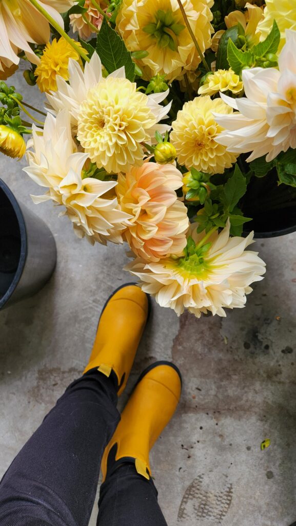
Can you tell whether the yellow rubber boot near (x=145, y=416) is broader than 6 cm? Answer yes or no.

Yes

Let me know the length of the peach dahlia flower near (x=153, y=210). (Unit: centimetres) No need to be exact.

10

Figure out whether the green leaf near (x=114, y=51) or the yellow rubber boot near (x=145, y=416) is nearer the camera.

green leaf

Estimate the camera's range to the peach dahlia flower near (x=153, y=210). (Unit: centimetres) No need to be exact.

50

